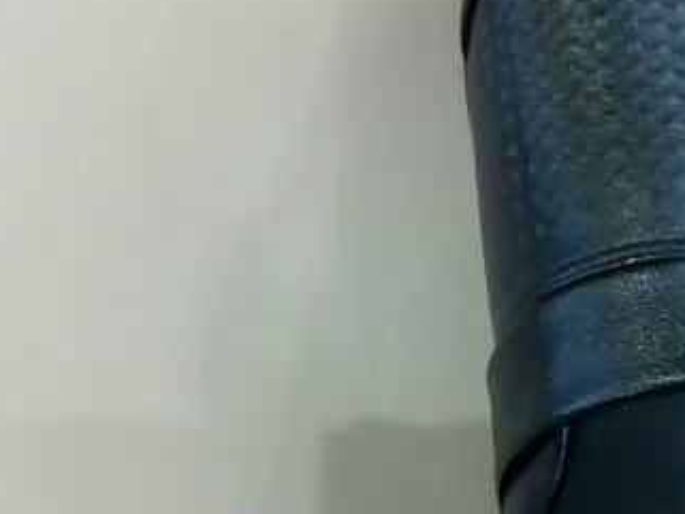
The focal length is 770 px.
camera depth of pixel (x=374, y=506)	8.2 inches.
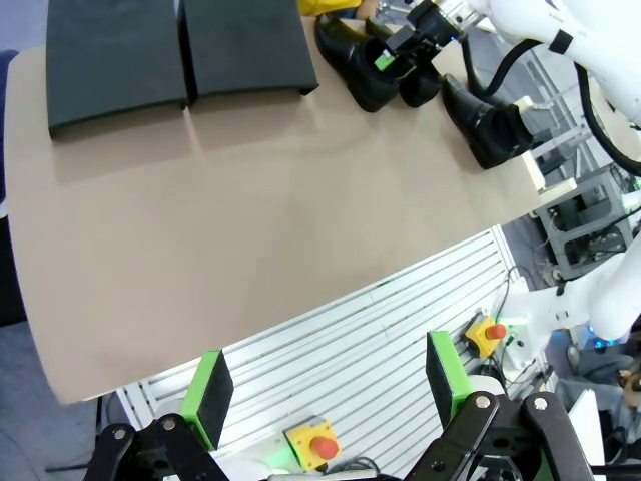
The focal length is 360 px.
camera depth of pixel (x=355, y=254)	23.9 inches.
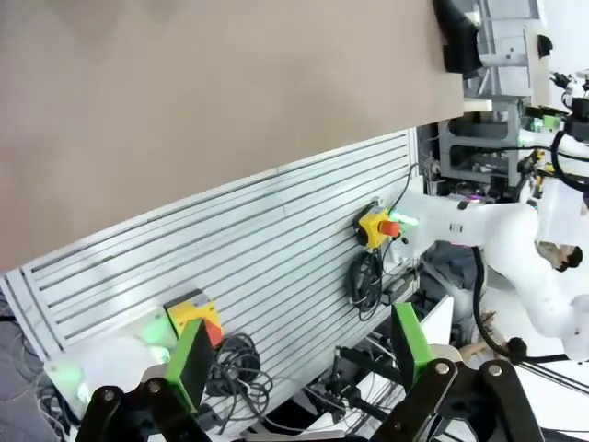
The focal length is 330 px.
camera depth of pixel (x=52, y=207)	11.1 inches.
